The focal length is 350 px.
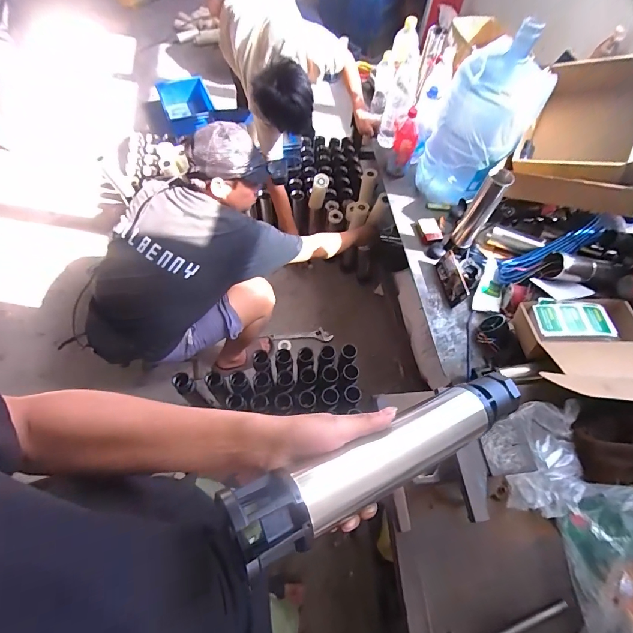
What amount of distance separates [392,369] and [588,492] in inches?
36.61

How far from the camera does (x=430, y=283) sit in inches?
43.33

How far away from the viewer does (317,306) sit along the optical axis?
1.855 m

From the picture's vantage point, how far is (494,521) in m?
0.678

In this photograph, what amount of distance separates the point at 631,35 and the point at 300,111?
4.783ft

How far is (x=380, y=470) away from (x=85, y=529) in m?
0.229

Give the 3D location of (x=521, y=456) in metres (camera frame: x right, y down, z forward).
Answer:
(0.352, 0.240, 0.591)

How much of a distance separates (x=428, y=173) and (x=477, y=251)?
36.8cm

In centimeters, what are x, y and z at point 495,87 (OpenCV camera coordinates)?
(49.5, -62.8, 97.2)

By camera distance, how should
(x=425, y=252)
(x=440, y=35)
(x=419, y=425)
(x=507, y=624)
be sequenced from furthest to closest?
(x=440, y=35) → (x=425, y=252) → (x=507, y=624) → (x=419, y=425)

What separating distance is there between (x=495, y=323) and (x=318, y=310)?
3.236ft

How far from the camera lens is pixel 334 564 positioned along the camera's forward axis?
1.257 m

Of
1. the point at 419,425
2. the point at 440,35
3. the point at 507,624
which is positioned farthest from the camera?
the point at 440,35

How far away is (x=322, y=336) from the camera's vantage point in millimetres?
1659

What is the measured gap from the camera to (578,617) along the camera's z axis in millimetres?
592

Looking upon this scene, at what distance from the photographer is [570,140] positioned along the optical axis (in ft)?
3.822

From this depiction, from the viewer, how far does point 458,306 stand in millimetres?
1045

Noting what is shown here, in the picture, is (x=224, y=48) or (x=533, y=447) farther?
(x=224, y=48)

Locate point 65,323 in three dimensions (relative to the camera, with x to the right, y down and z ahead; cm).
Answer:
(-116.7, 3.2, 166.0)

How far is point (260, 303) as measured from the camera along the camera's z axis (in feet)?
4.104

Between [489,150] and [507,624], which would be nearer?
[507,624]

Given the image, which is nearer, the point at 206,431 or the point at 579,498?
the point at 206,431

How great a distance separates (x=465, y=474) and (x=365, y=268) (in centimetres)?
139.2
